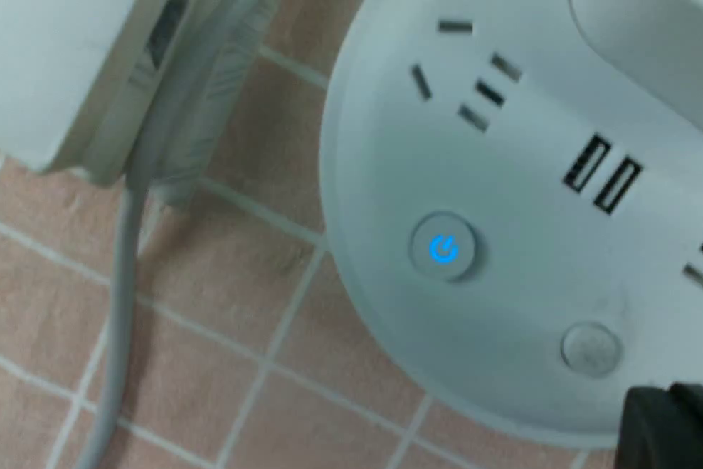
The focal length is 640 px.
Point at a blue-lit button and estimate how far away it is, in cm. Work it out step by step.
Position in the image: (444, 235)
Opposite edges: (438, 278), (448, 213)
Apparent size = √((448 − 438)² + (278 − 213)²) = 66 px
Real size ≈ 1.5 cm
Distance from the camera = focal length × real size ÷ apparent size = 640 × 1.5 ÷ 66 = 14.5 cm
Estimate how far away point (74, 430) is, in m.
0.199
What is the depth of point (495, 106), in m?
0.146
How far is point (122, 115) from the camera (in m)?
0.158
